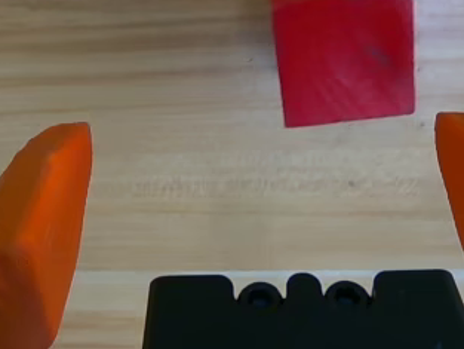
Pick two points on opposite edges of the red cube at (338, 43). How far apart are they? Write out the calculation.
Physical span ≈ 3.9 cm
Edge pixels: (276, 51), (413, 35)
Span in the image = sqrt((413 - 276)^2 + (51 - 35)^2) = 138 px
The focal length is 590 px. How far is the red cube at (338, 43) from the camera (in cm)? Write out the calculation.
Depth = focal length * physical span / span in the image = 590 * 3.9 / 138 = 16.7 cm
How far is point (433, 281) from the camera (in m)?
0.079
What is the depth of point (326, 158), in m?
0.231
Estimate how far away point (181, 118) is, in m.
0.227
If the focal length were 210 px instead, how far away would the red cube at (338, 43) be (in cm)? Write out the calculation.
Depth = focal length * physical span / span in the image = 210 * 3.9 / 138 = 5.9 cm
